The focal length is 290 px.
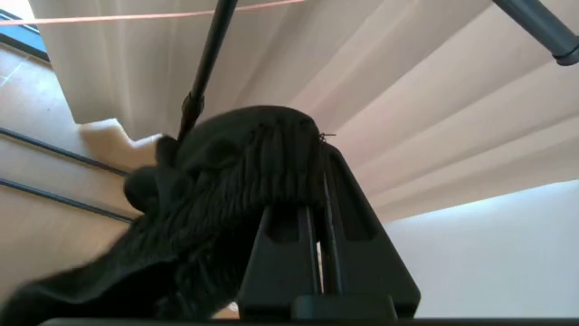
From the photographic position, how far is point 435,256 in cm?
112.0

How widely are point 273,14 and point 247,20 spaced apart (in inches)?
2.70

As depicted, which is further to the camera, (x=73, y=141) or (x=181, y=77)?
(x=73, y=141)

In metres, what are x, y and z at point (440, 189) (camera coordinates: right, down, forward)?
(0.542, 0.097, 1.053)

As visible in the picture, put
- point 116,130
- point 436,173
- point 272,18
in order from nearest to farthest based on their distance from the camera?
point 272,18, point 436,173, point 116,130

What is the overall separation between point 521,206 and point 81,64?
4.750 feet

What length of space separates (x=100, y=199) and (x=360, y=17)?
109.8 centimetres

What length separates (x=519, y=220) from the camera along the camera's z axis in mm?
904

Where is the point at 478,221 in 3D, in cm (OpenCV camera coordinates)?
(66.1, 20.5, 102.3)

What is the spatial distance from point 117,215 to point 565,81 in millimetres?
1361

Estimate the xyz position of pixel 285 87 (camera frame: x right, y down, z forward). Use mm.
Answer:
(-10, -203, 791)

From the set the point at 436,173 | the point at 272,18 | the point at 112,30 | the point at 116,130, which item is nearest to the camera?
the point at 272,18

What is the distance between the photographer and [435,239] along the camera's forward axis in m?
1.150

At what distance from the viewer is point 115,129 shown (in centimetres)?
121.1

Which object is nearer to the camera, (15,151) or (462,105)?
(462,105)

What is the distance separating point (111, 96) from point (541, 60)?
127.3cm

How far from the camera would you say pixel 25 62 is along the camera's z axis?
1.132 metres

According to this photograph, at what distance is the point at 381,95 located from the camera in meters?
0.722

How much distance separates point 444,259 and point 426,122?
0.603m

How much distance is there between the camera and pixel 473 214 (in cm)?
104.8

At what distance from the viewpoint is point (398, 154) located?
92.9 cm

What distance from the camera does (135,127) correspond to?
1190 mm

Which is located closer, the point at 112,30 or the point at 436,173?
the point at 112,30
